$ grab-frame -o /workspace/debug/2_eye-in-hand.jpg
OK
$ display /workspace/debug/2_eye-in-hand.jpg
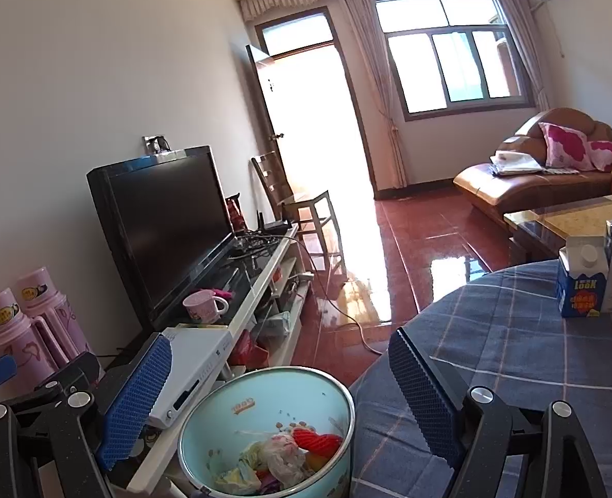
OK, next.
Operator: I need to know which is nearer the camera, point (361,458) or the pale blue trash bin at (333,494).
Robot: point (361,458)
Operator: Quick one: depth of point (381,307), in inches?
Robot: 65
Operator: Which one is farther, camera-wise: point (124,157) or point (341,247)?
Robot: point (341,247)
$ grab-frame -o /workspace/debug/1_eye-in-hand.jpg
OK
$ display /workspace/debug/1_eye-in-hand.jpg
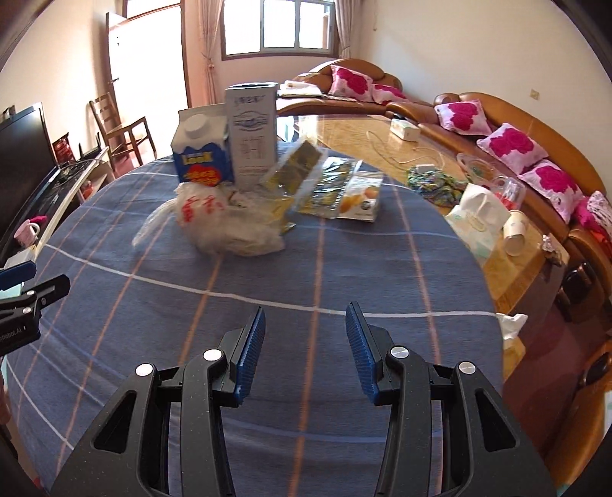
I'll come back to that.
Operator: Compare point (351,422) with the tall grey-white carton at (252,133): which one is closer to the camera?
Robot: point (351,422)
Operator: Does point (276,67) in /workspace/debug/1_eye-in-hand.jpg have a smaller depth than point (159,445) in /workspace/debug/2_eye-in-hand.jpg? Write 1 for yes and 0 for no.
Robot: 0
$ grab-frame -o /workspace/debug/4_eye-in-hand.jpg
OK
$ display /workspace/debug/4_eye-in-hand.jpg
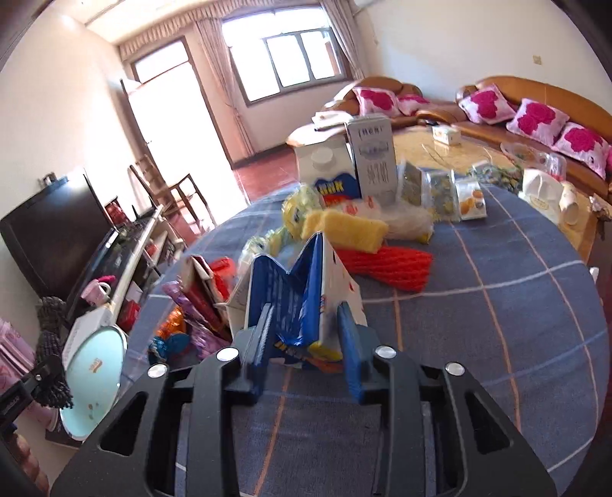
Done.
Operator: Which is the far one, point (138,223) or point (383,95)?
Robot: point (383,95)
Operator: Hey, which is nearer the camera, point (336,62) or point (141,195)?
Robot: point (141,195)
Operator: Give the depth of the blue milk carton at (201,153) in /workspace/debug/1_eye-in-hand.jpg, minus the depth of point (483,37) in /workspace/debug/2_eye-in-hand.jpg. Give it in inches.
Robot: -101
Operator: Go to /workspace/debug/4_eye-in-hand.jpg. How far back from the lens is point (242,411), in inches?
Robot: 6
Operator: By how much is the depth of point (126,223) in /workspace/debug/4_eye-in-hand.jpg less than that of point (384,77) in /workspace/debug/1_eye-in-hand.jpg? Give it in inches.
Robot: 35
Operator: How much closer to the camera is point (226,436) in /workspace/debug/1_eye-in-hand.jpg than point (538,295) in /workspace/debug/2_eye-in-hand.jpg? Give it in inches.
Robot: 12
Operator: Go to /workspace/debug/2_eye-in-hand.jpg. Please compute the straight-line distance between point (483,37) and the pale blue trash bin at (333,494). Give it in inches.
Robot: 174
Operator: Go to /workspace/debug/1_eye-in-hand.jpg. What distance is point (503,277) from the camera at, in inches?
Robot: 15
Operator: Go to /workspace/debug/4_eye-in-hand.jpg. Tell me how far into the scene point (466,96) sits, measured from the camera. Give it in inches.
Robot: 61
